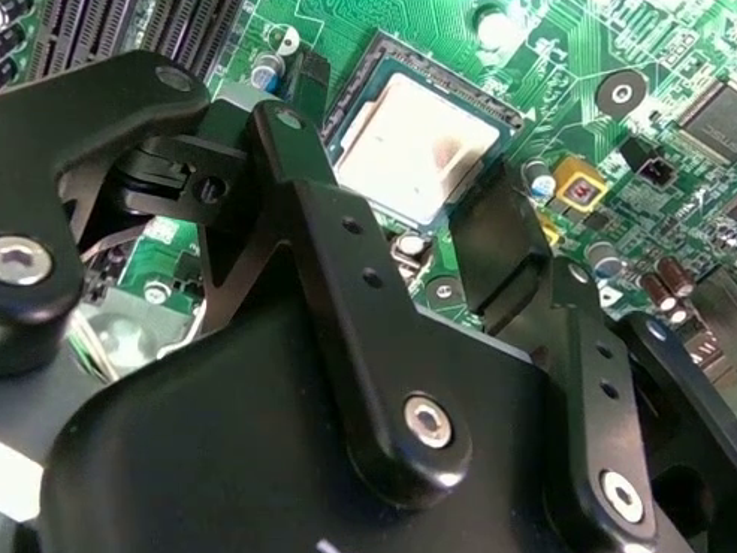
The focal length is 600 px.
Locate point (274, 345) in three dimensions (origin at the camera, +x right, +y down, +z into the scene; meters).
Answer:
(-0.012, 0.009, 0.075)

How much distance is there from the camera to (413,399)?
0.232ft

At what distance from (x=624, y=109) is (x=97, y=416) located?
135 millimetres

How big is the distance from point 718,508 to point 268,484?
0.083m

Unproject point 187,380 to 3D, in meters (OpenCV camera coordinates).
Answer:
(-0.020, 0.011, 0.066)

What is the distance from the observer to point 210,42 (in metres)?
0.126

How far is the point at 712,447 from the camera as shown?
4.20 inches

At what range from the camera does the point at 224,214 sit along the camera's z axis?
0.366 ft

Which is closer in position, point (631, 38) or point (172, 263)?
point (631, 38)

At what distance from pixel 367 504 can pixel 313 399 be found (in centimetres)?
1.4

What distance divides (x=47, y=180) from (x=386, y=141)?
83mm

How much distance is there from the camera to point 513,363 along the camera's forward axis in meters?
0.096

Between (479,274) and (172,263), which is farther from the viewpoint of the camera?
(172,263)

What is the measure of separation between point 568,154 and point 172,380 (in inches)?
4.81

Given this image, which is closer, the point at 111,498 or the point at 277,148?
the point at 111,498

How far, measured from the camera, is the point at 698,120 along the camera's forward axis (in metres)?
0.144

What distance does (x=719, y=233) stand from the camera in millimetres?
171

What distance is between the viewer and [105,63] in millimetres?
96

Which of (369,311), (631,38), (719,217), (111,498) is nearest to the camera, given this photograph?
(111,498)

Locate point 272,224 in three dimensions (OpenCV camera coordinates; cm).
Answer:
(-1.5, -0.8, 9.5)

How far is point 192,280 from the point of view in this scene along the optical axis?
177 mm

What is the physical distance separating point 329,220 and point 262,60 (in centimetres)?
6.2

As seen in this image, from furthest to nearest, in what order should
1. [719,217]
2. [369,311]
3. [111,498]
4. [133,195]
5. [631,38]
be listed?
[719,217]
[631,38]
[133,195]
[369,311]
[111,498]
